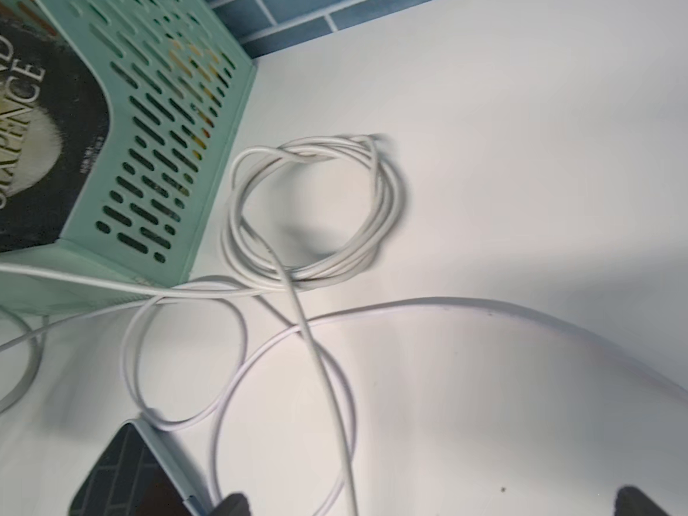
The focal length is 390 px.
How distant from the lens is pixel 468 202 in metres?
0.254

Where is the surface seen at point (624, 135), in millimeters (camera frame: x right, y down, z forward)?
(172, -70, 217)

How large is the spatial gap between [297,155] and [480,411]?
9.38 inches

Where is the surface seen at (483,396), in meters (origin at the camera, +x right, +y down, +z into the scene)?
(0.074, 0.069, 0.196)

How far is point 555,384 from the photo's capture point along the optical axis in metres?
0.179

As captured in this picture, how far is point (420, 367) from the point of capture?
0.726 ft

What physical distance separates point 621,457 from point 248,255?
265mm

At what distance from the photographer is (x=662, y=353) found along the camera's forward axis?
16.0 centimetres

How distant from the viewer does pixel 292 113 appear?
0.402 meters

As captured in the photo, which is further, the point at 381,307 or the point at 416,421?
the point at 381,307

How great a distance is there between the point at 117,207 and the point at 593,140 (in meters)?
0.336

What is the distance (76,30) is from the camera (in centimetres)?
32.2

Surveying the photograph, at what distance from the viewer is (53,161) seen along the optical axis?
34.6 centimetres

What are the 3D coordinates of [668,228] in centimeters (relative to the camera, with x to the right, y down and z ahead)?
(17.1, -1.5, 18.1)

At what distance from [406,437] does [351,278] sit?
4.20 inches

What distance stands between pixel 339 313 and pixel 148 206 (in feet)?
0.601

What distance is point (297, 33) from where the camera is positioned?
47.8 centimetres

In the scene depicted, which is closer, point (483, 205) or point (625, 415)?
point (625, 415)

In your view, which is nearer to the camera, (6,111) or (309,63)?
(6,111)

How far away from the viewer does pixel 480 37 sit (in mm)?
323

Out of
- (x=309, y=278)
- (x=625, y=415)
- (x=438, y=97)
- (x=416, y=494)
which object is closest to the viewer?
(x=625, y=415)

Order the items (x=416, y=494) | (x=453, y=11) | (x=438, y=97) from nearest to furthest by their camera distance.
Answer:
(x=416, y=494) → (x=438, y=97) → (x=453, y=11)

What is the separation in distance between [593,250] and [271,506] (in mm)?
228
